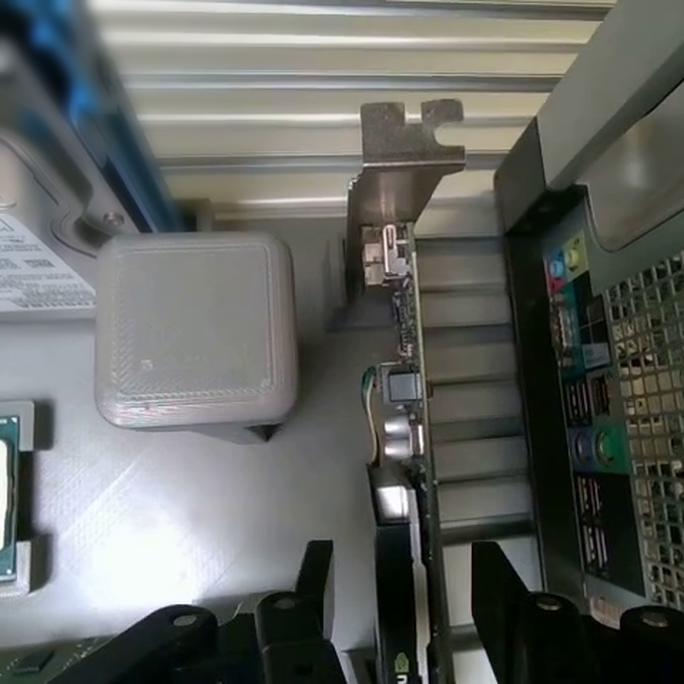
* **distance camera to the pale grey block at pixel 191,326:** 7.8 centimetres
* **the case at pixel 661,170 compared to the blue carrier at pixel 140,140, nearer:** the blue carrier
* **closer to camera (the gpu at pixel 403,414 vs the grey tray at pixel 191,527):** the gpu
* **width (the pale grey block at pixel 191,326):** 2.8 centimetres
